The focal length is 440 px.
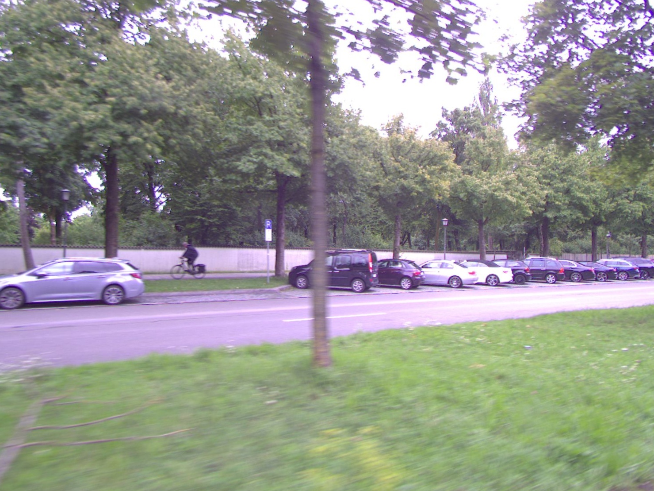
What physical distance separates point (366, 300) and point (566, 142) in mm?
7803

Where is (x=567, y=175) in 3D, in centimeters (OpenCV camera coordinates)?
(1744, -487, 3233)

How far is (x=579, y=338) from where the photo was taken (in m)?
6.60

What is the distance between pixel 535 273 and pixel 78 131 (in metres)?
26.5

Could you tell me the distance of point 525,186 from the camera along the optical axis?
2969 cm

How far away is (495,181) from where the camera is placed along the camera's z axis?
1085 inches

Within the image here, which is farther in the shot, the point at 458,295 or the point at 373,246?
the point at 373,246

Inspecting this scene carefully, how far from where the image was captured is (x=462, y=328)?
750 cm

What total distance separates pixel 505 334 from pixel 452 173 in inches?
939

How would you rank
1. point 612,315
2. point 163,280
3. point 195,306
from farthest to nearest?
1. point 163,280
2. point 195,306
3. point 612,315

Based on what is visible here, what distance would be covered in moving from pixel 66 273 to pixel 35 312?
2335mm

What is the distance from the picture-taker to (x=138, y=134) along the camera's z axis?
13.7 metres

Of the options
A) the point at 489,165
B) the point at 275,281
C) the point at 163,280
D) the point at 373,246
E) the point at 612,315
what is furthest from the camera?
the point at 373,246

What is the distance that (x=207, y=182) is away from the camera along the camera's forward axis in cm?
2374

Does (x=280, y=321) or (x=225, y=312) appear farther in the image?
(x=225, y=312)

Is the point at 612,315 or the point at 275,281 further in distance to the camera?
the point at 275,281

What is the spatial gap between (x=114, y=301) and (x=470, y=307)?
1075 centimetres

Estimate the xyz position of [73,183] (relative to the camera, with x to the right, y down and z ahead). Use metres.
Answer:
(-15.96, -3.70, 26.84)

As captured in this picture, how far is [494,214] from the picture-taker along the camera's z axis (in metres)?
31.6

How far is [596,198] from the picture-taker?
33423mm

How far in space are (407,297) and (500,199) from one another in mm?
15681

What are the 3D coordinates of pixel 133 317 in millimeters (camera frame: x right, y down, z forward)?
(-4529, 1610, 10019)

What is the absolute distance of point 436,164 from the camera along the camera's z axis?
23.4m
